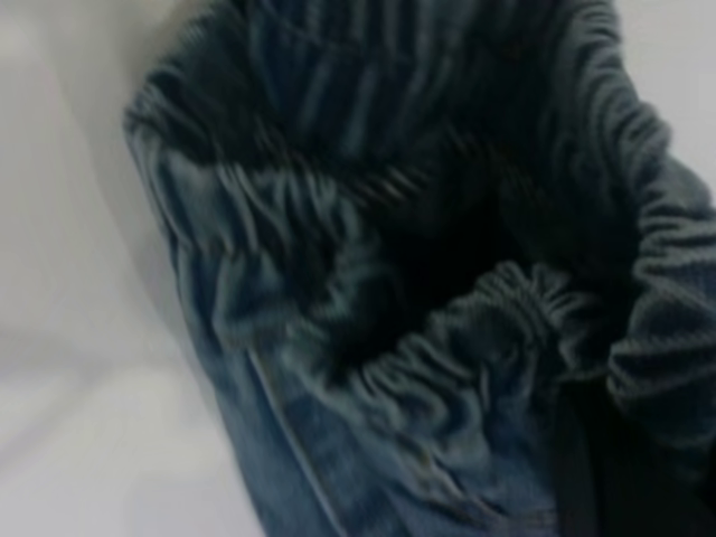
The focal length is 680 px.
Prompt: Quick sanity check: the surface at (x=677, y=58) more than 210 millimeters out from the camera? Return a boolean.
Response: True

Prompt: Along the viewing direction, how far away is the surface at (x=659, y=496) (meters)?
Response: About 0.091 meters

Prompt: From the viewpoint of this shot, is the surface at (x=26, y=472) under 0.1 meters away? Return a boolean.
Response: False

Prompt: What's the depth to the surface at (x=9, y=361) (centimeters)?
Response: About 24.3 centimeters

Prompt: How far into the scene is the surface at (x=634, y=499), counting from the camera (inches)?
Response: About 3.5 inches

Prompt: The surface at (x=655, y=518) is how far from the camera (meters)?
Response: About 0.085 meters

